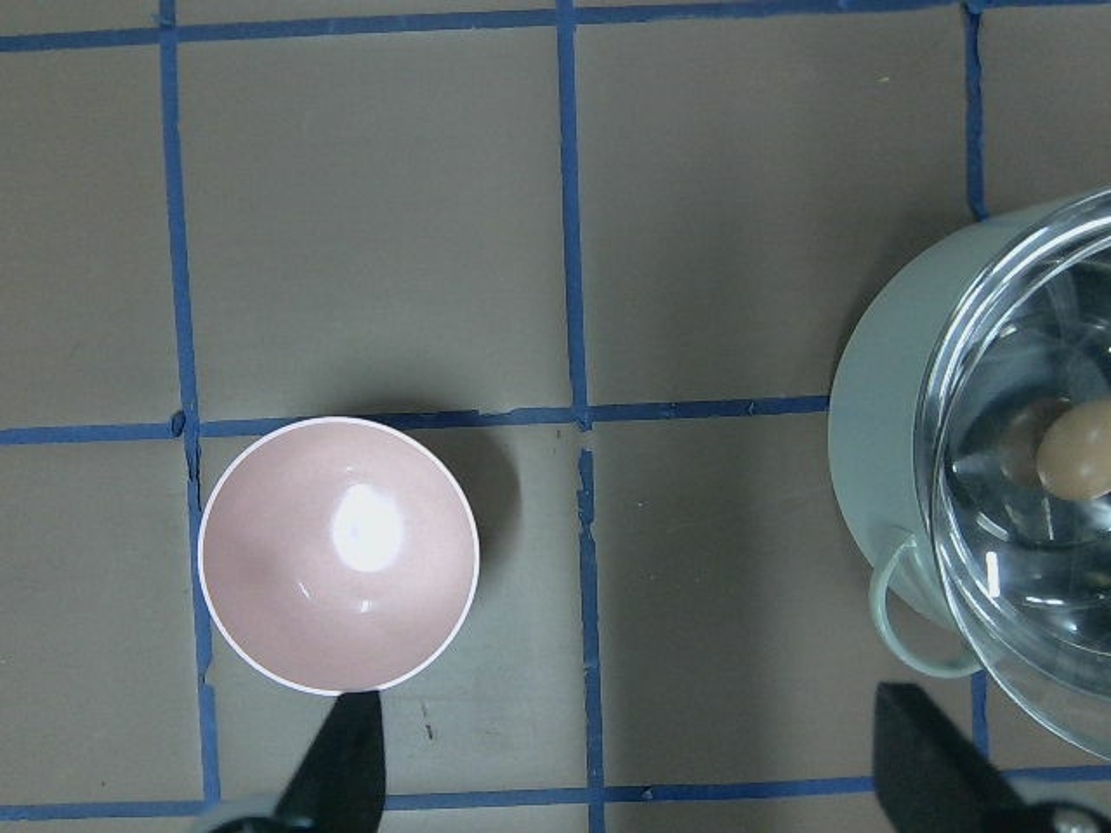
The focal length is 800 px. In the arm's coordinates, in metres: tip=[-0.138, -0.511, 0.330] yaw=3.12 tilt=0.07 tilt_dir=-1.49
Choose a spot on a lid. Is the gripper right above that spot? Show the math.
Lid: pixel (1012, 434)
Spot straight below the gripper: (585, 493)
Error right in the picture ≈ 0.229 m
Error up in the picture ≈ 0.036 m
Picture right, in the arm's axes = (cos(yaw), sin(yaw)) = (cos(3.12), sin(3.12)) = (-1.000, 0.022)
Picture up, in the arm's axes = (-sin(yaw), cos(yaw)) = (-0.022, -1.000)
Move = error right × picture right + error up × picture up = 0.229 × (-1.000, 0.022) + 0.036 × (-0.022, -1.000) = (-0.230, -0.031) m
Goal = tip + move = (-0.138, -0.511) + (-0.230, -0.031) = (-0.368, -0.542) m
Distance to move = √((-0.230)² + (-0.031)²) = 0.232 m
Lined up (within 0.02 m)? 0.232 ≥ 0.02, so no
